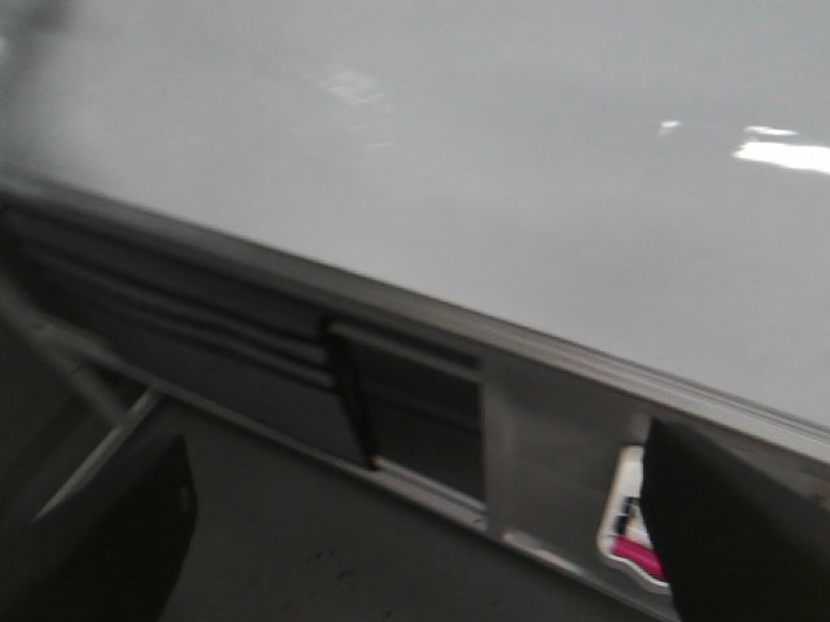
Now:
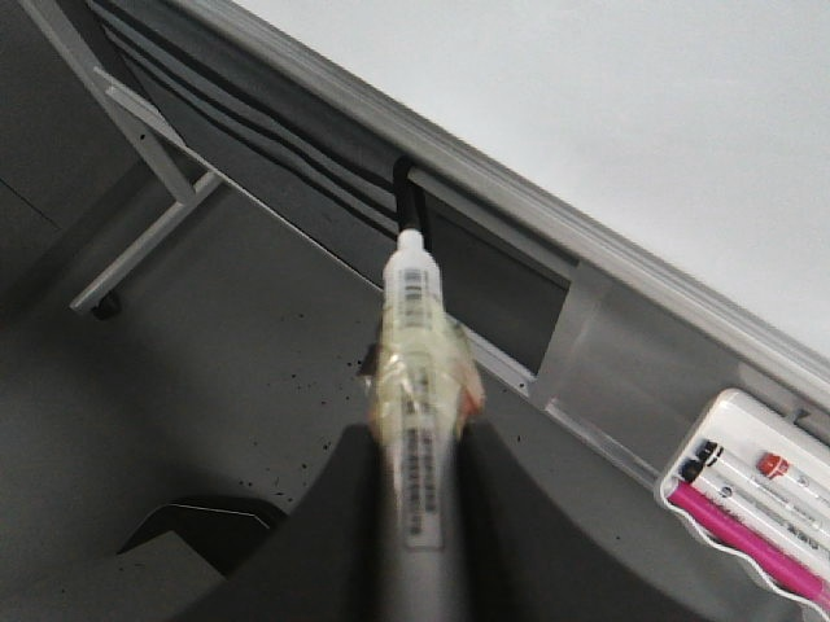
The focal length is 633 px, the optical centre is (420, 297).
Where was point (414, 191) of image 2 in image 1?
[337, 341]
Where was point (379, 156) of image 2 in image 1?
[302, 316]
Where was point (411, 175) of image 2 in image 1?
[331, 329]
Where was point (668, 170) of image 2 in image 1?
[510, 261]
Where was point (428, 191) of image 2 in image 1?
[348, 339]
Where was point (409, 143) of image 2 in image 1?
[321, 287]
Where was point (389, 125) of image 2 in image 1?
[304, 277]
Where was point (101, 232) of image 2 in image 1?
[38, 477]
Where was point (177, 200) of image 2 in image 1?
[114, 428]
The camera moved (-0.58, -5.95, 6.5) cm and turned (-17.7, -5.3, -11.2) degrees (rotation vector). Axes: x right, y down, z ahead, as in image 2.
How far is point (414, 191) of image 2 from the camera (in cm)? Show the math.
Match in image 1: (337, 341)
Lens distortion: small
Without the rotation = (337, 341) rotated by (17.7, 5.3, 11.2) degrees = (407, 132)
Disparity in y = 132 - 191 = -59 px
Pixels from centre = 132 - 297 = -165 px
Depth = (focal length * move down - pixels from centre * move ahead) / disparity = (633 * (-5.95) - (-165) * 6.5) / (-59) = (-3766.35 - (-1072.5)) / (-59) = -2693.85 / (-59) = 45.7 cm
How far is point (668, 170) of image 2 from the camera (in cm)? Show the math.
Match in image 1: (510, 261)
Lens distortion: small
Without the rotation = (510, 261) rotated by (17.7, 5.3, 11.2) degrees = (605, 80)
Disparity in y = 80 - 170 = -90 px
Pixels from centre = 80 - 297 = -217 px
Depth = (focal length * move down - pixels from centre * move ahead) / disparity = (633 * (-5.95) - (-217) * 6.5) / (-90) = (-3766.35 - (-1410.5)) / (-90) = -2355.85 / (-90) = 26.2 cm
